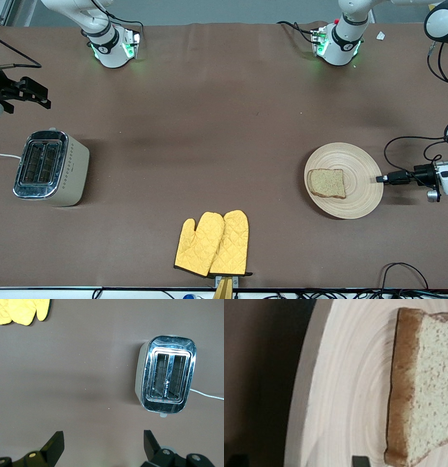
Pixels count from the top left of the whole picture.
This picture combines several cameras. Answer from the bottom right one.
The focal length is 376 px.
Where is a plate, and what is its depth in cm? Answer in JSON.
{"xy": [396, 307], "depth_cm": 26.2}
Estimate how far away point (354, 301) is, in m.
0.20
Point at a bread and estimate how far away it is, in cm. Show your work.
Position in the image: (439, 377)
Edges: (434, 448), (445, 313)
Span in pixels = √((445 - 434)² + (448 - 313)²) = 135 px
Real span ≈ 10.9 cm
Distance = focal length × real span / span in pixels = 376 × 10.9 / 135 = 30.4 cm
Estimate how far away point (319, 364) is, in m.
0.14
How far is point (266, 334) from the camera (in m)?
0.18
